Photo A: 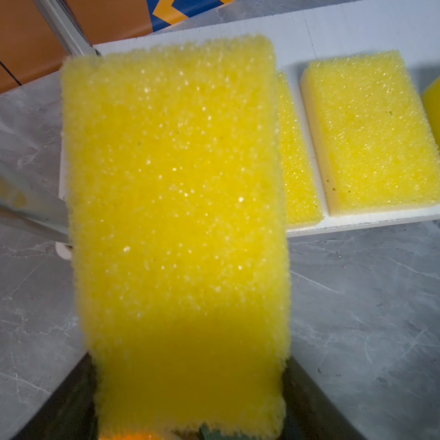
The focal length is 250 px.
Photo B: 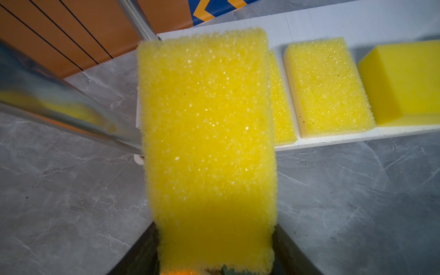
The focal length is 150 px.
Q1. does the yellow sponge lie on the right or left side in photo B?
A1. right

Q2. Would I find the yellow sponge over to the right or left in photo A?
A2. right

